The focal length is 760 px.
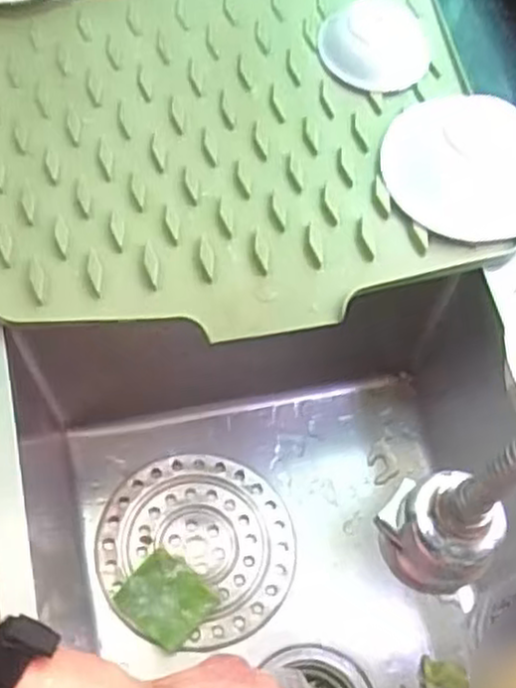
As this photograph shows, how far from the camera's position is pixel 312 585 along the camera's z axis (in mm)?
642

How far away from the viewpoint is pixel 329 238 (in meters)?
0.58

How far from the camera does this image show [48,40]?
64.1 cm

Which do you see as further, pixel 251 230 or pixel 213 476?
pixel 213 476

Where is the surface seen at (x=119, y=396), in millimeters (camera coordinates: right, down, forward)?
(-123, 48, 676)

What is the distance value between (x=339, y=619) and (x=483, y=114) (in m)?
0.41

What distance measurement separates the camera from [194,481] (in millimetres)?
672

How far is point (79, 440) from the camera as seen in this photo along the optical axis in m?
0.68

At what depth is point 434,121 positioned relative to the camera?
1.910 feet

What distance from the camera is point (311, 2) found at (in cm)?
67.9

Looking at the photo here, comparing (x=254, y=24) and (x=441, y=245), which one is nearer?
(x=441, y=245)

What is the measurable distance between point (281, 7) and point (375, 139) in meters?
0.15

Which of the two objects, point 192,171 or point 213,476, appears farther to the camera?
point 213,476

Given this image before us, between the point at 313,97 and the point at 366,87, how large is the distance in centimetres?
4.6

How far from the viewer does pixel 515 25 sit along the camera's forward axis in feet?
2.39

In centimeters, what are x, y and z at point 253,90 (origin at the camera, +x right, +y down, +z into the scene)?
(-0.4, -19.8, 63.5)

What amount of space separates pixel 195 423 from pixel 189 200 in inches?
8.45

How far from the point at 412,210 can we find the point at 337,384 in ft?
0.65

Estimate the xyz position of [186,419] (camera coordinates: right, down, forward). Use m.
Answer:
(-0.067, 0.071, 0.707)

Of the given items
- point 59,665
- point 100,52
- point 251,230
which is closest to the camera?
point 59,665

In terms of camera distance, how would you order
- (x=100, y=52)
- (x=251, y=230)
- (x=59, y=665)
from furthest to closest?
(x=100, y=52) > (x=251, y=230) > (x=59, y=665)

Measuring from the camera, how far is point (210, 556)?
648 mm

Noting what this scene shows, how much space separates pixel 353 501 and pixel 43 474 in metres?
0.28
